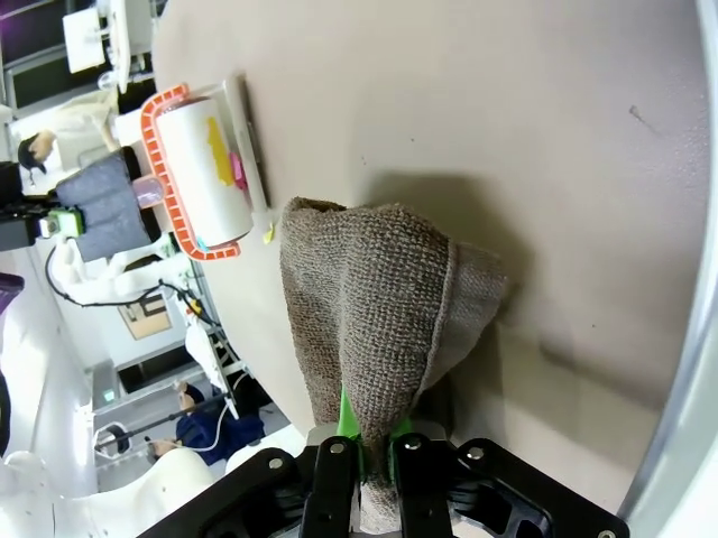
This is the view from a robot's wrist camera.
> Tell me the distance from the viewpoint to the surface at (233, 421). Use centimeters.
around 233.8 cm
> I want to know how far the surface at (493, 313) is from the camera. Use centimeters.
around 11.3 cm
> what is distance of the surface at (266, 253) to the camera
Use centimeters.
around 36.1 cm
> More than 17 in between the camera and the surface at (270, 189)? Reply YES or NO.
NO
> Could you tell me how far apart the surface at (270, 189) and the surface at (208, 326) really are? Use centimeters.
around 196.2 cm
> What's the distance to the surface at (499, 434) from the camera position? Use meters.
around 0.168 m
